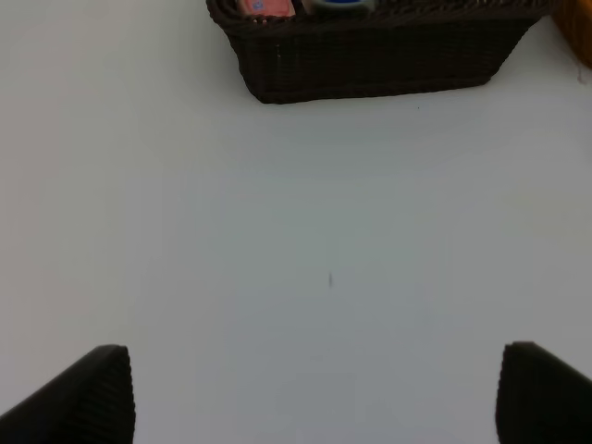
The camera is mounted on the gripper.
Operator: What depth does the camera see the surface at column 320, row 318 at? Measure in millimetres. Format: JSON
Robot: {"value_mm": 395}
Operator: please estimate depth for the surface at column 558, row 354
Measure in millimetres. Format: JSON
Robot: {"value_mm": 387}
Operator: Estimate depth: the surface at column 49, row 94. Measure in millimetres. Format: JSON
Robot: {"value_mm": 512}
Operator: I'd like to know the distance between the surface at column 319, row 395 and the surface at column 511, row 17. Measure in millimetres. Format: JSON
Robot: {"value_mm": 325}
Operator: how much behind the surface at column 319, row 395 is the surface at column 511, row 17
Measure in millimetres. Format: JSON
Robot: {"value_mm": 84}
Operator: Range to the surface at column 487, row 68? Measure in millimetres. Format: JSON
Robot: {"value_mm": 516}
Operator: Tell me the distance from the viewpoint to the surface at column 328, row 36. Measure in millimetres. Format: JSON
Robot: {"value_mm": 449}
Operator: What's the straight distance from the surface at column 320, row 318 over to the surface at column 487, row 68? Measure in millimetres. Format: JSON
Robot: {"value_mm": 288}
